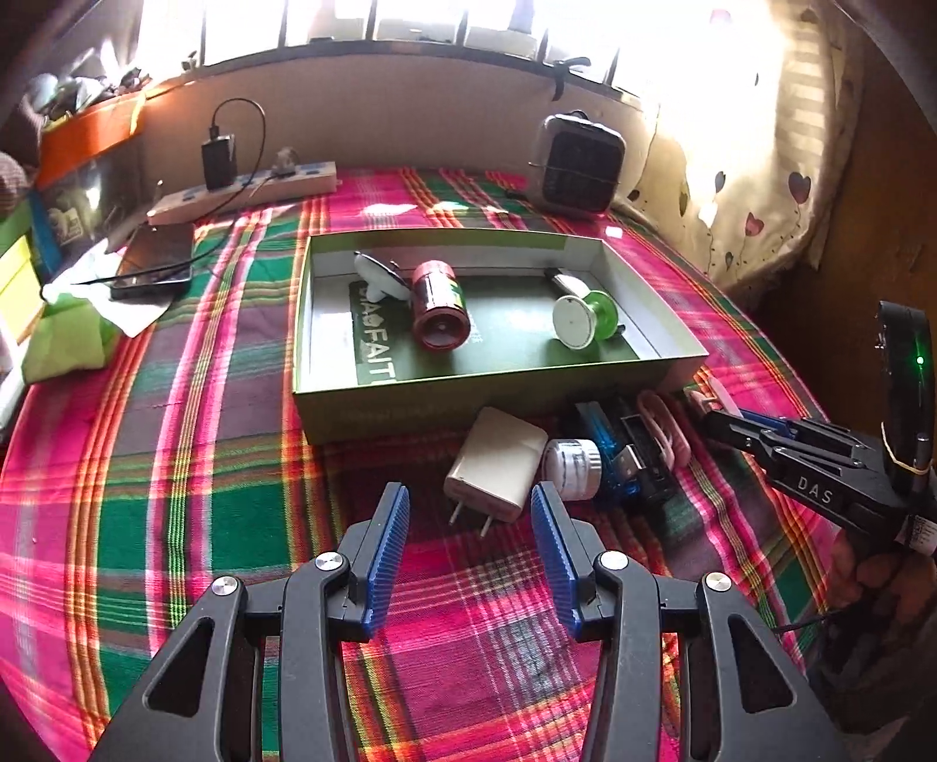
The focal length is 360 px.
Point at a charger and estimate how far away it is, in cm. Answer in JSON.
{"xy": [498, 463], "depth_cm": 14.3}
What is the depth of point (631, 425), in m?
0.164
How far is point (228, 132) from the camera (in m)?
0.350
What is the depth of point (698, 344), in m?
0.205
